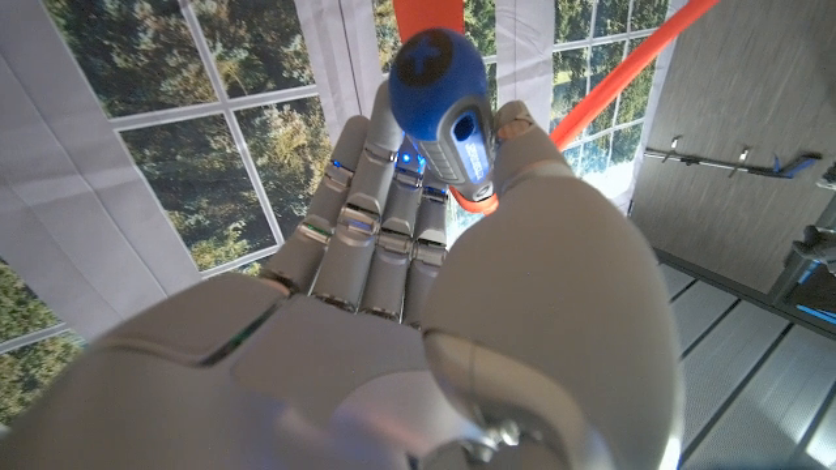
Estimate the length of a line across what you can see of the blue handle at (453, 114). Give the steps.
Physical size: about 2.9 cm
Endpoints: (398, 121), (490, 110)
Size in the image = sqrt((490 - 398)^2 + (121 - 110)^2) = 93 px
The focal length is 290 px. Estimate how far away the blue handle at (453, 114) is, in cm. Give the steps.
Depth = focal length * physical size / size in the image = 290 * 2.9 / 93 = 9.0 cm
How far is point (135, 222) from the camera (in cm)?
37.1
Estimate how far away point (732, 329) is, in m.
1.480
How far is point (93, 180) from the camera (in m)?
0.338
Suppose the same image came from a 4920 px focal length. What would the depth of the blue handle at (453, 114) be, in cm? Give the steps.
Depth = focal length * physical size / size in the image = 4920 * 2.9 / 93 = 153.4 cm
